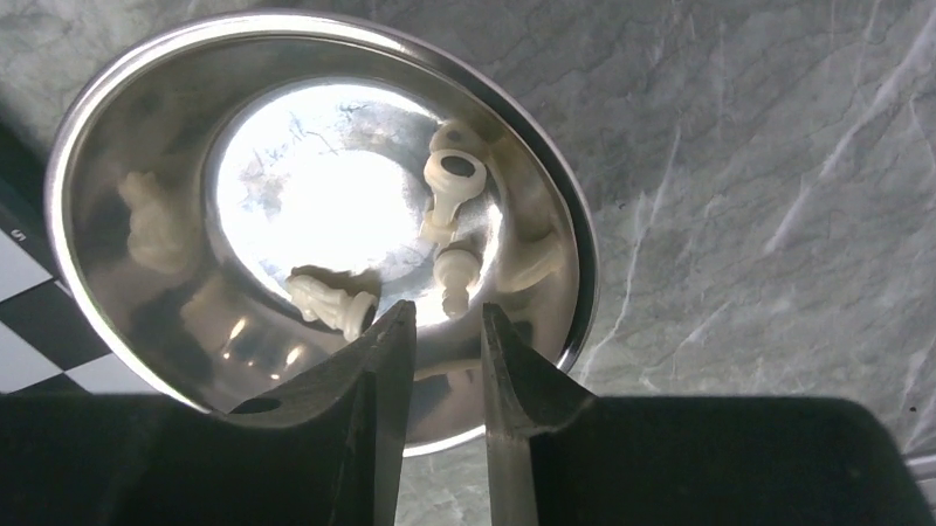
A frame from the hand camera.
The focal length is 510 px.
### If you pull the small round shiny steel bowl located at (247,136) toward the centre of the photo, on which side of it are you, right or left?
right

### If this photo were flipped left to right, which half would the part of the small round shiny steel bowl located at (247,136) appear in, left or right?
right

